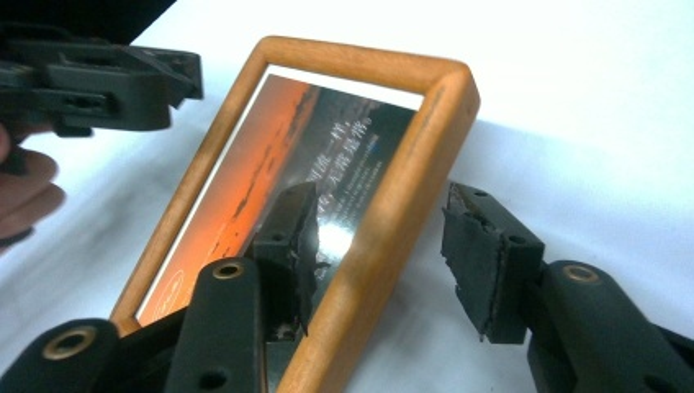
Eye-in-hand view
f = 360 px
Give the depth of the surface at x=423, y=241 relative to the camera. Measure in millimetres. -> about 158 millimetres
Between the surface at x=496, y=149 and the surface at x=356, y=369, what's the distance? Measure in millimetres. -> about 116 millimetres
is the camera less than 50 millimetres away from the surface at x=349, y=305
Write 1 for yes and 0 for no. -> 0
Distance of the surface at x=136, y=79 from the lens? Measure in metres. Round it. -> about 0.13 metres
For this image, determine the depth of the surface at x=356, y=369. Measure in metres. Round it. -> about 0.14 metres
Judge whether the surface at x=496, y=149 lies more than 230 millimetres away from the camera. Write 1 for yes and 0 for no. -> 0
